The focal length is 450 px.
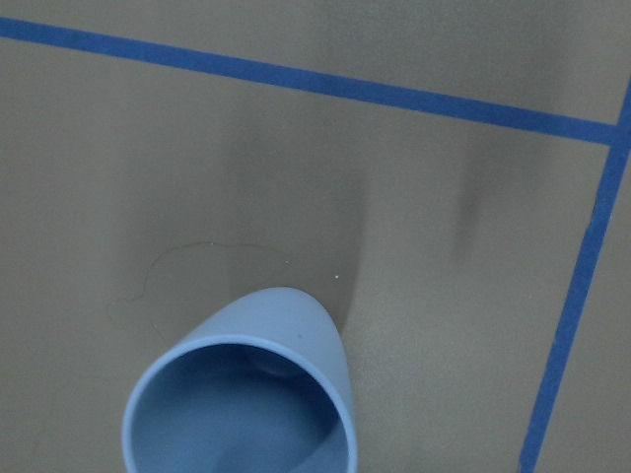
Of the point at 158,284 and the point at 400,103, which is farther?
the point at 158,284

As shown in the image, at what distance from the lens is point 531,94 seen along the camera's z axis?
22.5 centimetres

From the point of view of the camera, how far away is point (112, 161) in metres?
0.25

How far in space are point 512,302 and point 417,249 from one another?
5.8 centimetres

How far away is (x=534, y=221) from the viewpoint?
9.25 inches

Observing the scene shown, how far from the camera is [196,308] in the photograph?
25.7 centimetres

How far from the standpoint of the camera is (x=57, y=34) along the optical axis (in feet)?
0.78

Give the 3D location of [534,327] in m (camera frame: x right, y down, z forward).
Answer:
(0.118, 0.050, 0.244)

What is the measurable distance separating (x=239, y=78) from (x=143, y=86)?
0.168ft

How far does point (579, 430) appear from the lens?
252 millimetres

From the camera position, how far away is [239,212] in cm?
24.6

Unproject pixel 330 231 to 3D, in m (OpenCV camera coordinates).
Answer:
(0.008, -0.002, 0.244)

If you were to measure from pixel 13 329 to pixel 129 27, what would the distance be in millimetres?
186

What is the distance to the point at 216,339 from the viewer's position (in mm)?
144

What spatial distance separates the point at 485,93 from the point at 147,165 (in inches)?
7.06

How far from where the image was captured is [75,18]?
235 millimetres

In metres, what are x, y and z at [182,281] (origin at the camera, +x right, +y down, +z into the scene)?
(-0.074, 0.026, 0.255)

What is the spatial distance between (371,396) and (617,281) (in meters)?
0.14

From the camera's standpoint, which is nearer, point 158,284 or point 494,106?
point 494,106

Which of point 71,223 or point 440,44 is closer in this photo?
point 440,44

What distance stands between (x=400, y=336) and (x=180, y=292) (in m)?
0.12
